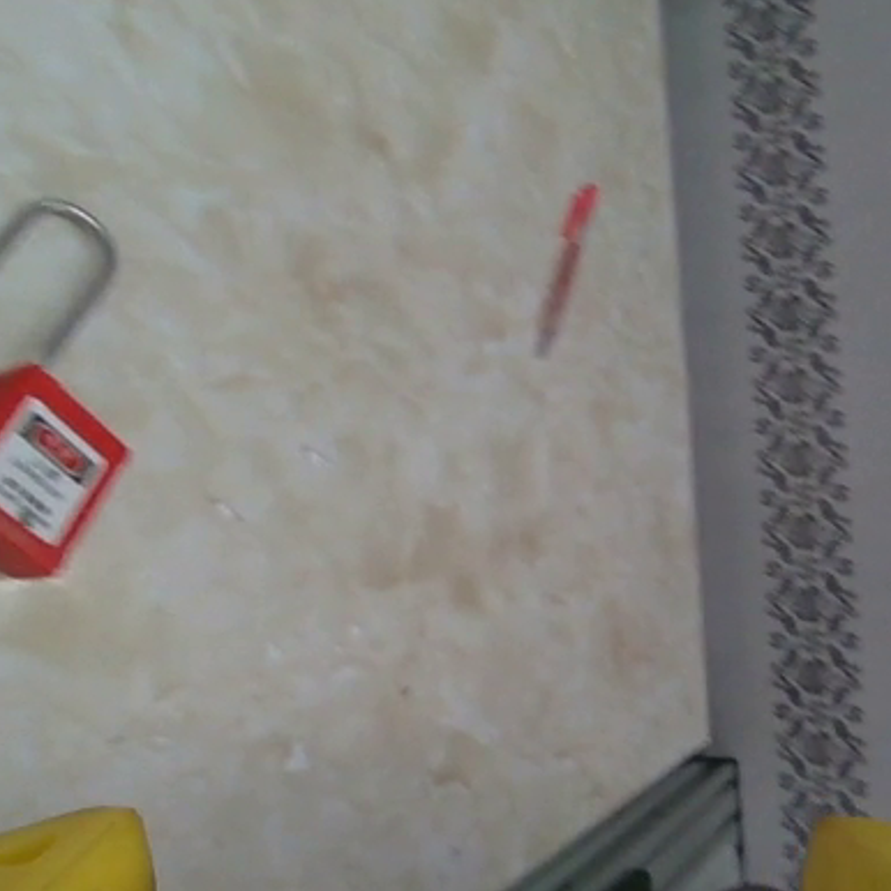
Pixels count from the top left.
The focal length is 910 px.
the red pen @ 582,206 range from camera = 0.58 m
